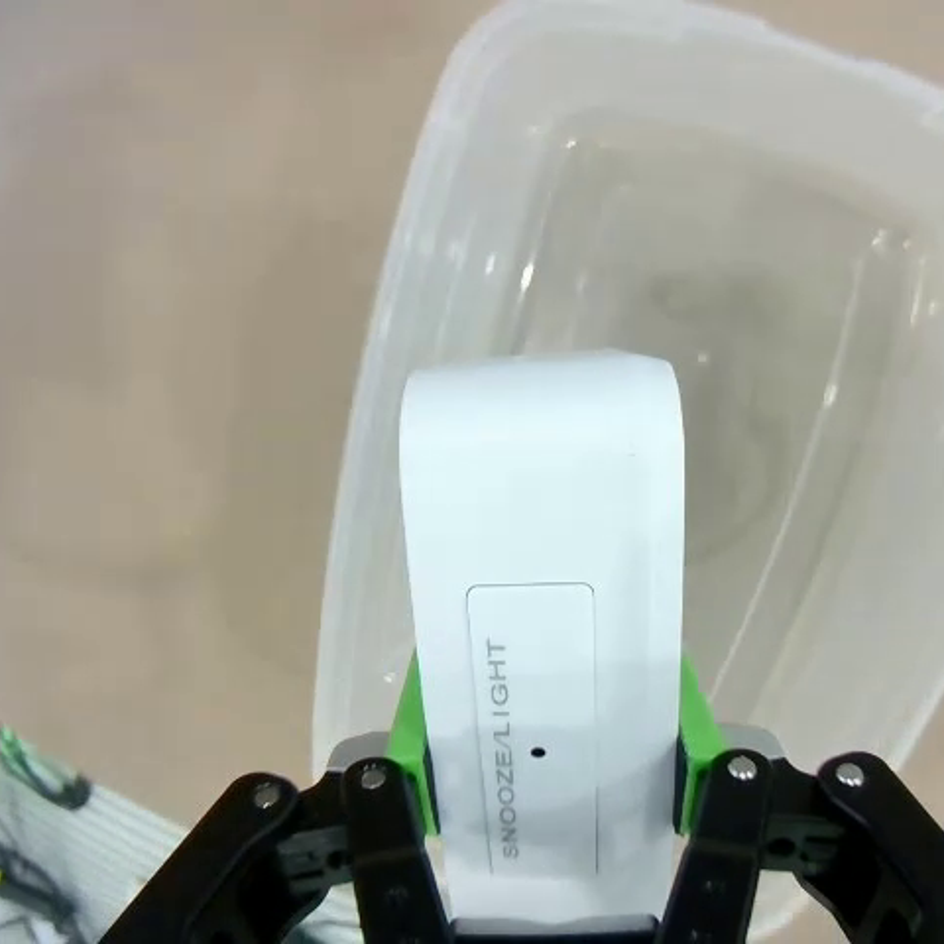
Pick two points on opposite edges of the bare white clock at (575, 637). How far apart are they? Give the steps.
Actual span ≈ 4.4 cm
Edge pixels: (417, 643), (680, 634)
Span in pixels = √((680 − 417)² + (643 − 634)²) = 263 px
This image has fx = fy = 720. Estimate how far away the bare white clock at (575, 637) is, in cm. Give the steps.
Distance = focal length × actual span / span in pixels = 720 × 4.4 / 263 = 12.0 cm
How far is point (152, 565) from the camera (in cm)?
37.4
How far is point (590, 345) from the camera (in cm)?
30.4
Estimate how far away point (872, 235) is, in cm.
27.0
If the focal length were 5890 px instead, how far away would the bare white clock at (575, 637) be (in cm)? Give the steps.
Distance = focal length × actual span / span in pixels = 5890 × 4.4 / 263 = 98.5 cm
